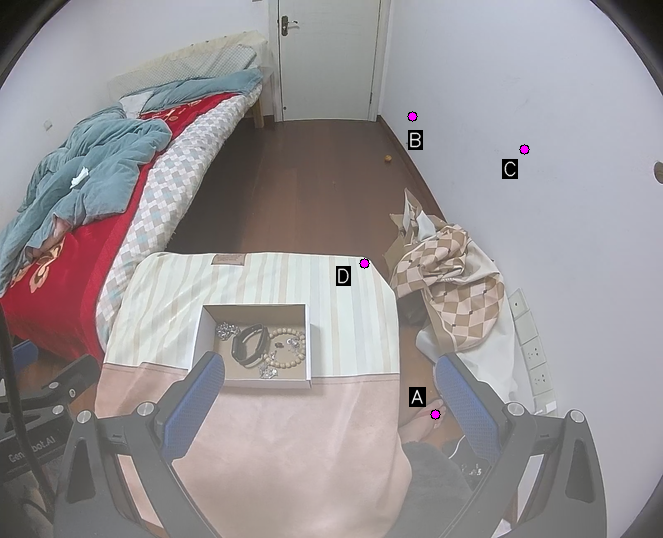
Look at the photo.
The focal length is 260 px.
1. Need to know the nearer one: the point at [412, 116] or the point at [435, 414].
The point at [435, 414].
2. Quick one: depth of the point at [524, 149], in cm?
Roughly 53.9 cm.
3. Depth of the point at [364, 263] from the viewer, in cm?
Roughly 51.6 cm.
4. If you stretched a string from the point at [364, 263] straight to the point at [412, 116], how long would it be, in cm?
Roughly 139.5 cm.
